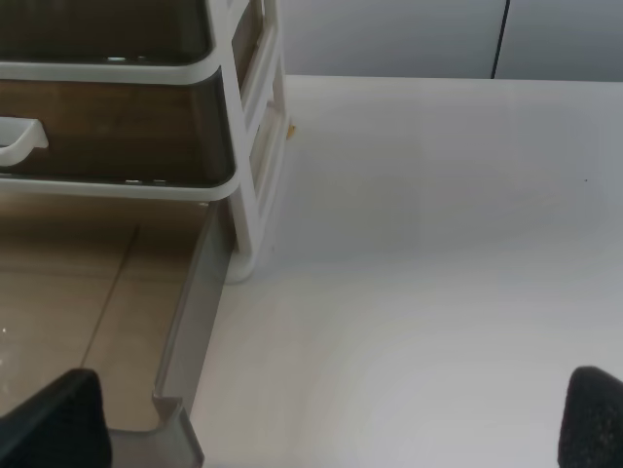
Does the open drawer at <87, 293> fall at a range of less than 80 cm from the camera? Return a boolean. true
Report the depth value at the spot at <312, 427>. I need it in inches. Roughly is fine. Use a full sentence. The distance between the lens and the spot at <312, 427> is 15 in.
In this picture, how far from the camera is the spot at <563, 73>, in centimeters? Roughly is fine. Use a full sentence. The range from the camera to the spot at <563, 73> is 74 cm.
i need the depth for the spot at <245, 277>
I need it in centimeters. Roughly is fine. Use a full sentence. The depth of the spot at <245, 277> is 46 cm.
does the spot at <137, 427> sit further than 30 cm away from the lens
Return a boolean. true
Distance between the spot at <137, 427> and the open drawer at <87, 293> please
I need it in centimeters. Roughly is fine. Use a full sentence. The actual distance between the spot at <137, 427> and the open drawer at <87, 293> is close to 12 cm.
